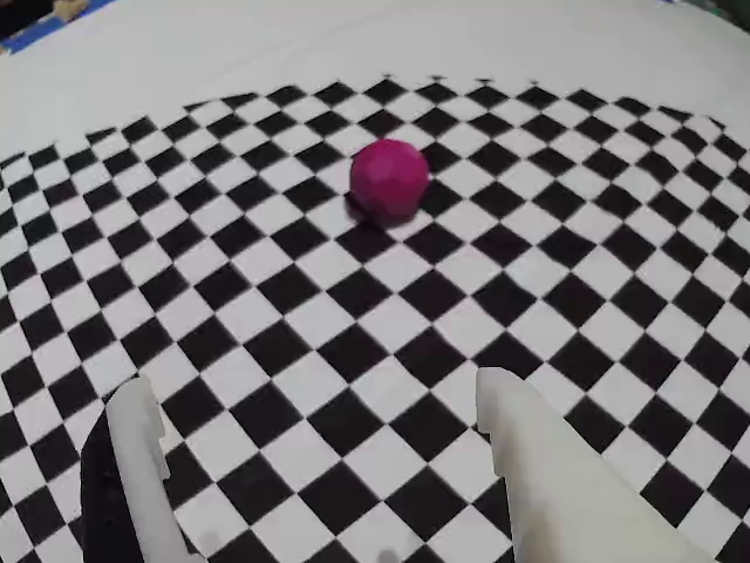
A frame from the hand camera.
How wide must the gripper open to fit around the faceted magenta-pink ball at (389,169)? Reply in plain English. The true width of the faceted magenta-pink ball at (389,169) is 1.3 inches.
